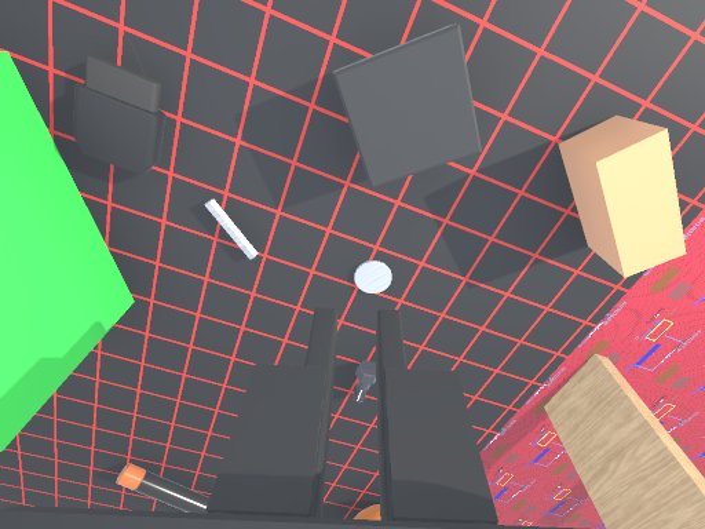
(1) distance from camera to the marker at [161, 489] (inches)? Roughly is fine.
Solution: The marker at [161, 489] sits about 11 in away.
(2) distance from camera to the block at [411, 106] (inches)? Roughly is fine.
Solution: The block at [411, 106] sits about 5 in away.
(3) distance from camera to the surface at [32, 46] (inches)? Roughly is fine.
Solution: The surface at [32, 46] sits about 6 in away.
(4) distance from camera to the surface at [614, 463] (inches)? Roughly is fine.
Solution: The surface at [614, 463] sits about 45 in away.
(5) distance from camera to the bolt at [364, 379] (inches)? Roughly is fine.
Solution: The bolt at [364, 379] sits about 9 in away.
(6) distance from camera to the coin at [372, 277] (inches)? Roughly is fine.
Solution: The coin at [372, 277] sits about 8 in away.
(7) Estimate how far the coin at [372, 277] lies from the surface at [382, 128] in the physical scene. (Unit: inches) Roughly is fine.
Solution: Around 3 in, point to point.
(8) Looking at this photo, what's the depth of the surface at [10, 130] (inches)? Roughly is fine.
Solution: Roughly 6 in from the viewpoint.
